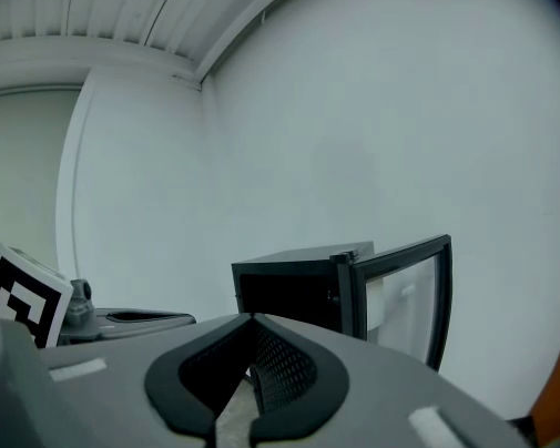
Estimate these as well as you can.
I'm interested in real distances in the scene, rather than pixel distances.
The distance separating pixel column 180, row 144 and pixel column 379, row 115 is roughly 1.26 m.
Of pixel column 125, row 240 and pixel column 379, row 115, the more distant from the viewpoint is pixel column 125, row 240.
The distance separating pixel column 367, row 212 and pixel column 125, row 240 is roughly 1.21 m.
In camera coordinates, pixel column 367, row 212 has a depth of 0.65 m.
